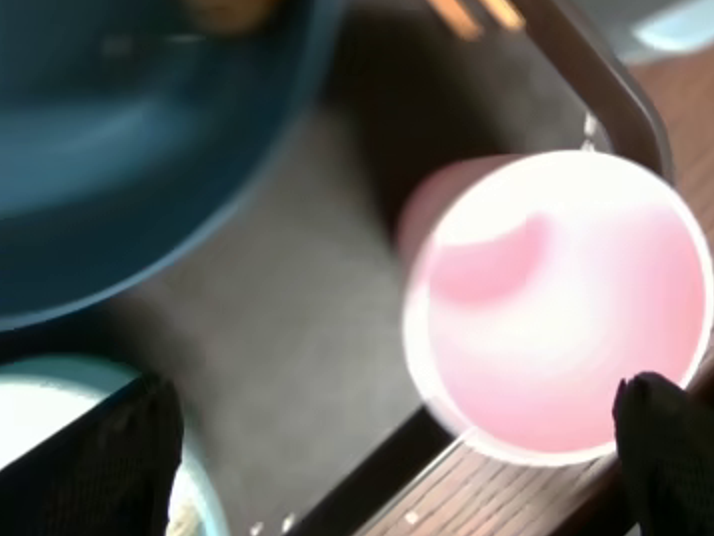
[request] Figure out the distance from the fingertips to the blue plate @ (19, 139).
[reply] 171mm.
